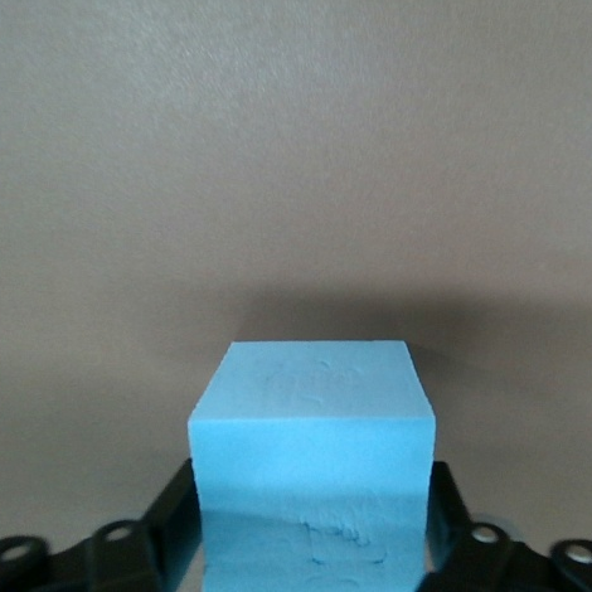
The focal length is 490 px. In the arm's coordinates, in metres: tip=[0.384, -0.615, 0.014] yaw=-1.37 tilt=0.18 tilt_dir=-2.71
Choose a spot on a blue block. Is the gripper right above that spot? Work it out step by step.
Blue block: at (309, 466)
Spot straight below the gripper: (317, 479)
Gap right in the picture ≈ 0.000 m
Gap up in the picture ≈ 0.029 m
Picture right, in the arm's axes = (cos(yaw), sin(yaw)) = (cos(-1.37), sin(-1.37)) = (0.199, -0.980)
Picture up, in the arm's axes = (-sin(yaw), cos(yaw)) = (0.980, 0.199)
Move = gap right · picture right + gap up · picture up = 0.000 · (0.199, -0.980) + 0.029 · (0.980, 0.199) = (0.028, 0.006) m
Goal = tip + move = (0.384, -0.615) + (0.028, 0.006) = (0.412, -0.609) m
Length of the move = √(0.028² + 0.006²) = 0.029 m
Lined up (within 0.02 m)? 0.029 ≥ 0.02, so no
